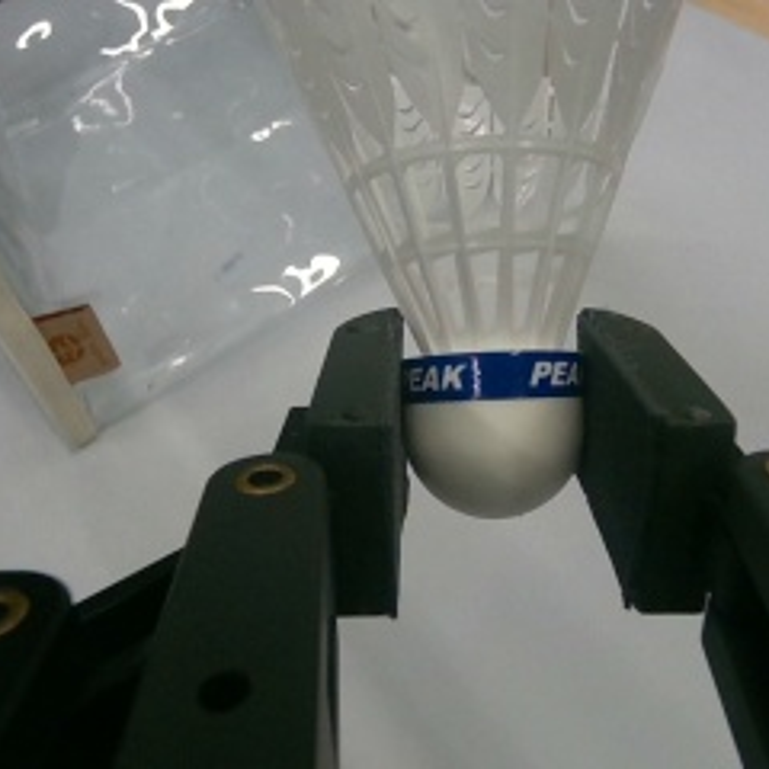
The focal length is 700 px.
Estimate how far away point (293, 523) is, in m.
0.066
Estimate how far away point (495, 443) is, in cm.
9.5
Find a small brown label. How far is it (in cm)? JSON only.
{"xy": [72, 328], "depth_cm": 22.2}
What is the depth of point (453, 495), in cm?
9.9
